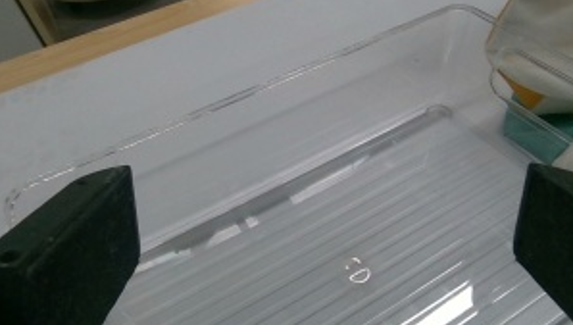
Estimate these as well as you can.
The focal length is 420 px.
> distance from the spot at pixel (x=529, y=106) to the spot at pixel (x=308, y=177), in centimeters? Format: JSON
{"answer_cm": 14.2}
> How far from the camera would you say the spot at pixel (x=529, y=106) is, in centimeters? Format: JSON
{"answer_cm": 25.6}
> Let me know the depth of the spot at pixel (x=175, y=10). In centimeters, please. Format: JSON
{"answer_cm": 47.3}
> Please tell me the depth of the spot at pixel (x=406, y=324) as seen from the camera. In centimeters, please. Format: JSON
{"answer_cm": 19.9}
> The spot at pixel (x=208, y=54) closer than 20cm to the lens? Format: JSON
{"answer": false}
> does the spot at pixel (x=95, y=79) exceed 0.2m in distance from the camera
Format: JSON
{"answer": true}
